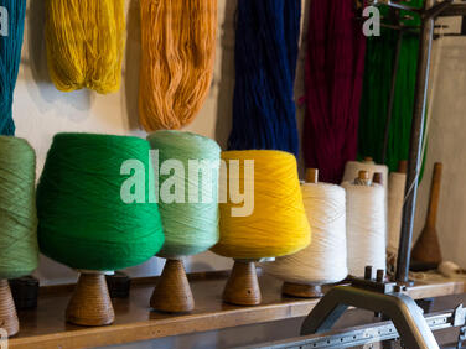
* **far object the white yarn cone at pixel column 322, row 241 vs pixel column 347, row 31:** pixel column 347, row 31
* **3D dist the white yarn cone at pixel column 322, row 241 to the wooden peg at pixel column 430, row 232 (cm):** 44
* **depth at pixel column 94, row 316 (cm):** 119
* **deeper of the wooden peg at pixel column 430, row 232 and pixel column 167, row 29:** wooden peg at pixel column 430, row 232
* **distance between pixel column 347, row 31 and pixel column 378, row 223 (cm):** 35
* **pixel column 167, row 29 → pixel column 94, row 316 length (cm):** 47
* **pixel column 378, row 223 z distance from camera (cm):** 151
